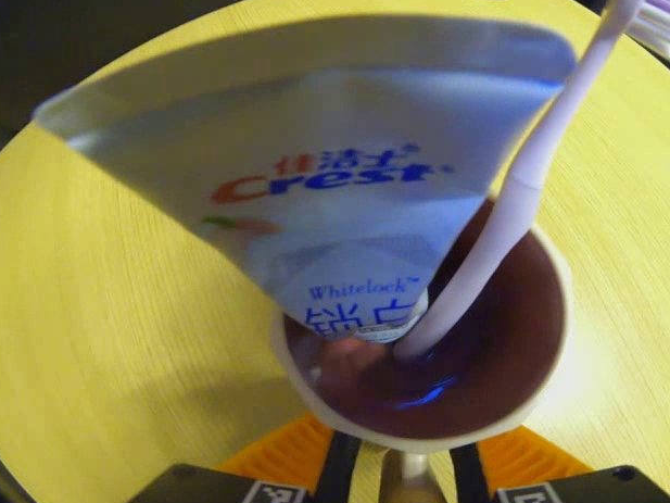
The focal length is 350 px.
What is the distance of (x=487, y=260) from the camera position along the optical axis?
76mm

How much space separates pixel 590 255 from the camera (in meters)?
0.165

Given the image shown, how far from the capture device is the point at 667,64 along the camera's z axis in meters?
0.209

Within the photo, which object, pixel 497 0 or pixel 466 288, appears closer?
pixel 466 288

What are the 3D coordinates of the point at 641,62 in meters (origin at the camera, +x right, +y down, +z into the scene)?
(0.309, -0.237, 0.206)

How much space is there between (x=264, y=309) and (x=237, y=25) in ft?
1.038

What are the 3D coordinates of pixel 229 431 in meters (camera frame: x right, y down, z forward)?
(-0.066, 0.115, 0.169)

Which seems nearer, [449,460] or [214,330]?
[449,460]

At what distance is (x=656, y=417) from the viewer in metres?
0.124

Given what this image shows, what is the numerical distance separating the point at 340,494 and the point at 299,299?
64 millimetres

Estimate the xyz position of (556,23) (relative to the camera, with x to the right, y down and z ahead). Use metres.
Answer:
(0.213, -0.277, 0.232)

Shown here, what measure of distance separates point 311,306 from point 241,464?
2.67 inches

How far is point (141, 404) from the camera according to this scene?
181 mm

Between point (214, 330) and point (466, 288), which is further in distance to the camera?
point (214, 330)

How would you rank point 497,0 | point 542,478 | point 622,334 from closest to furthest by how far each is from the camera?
point 542,478 → point 622,334 → point 497,0

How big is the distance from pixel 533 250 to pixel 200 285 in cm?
17.9

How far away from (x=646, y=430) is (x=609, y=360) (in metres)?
0.072

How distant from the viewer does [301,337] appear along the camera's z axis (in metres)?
0.084

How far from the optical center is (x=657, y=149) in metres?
0.176

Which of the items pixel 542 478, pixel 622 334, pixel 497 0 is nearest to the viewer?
pixel 542 478

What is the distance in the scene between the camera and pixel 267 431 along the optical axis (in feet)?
0.546

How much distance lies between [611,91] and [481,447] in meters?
0.316

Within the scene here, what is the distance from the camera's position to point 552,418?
0.468ft
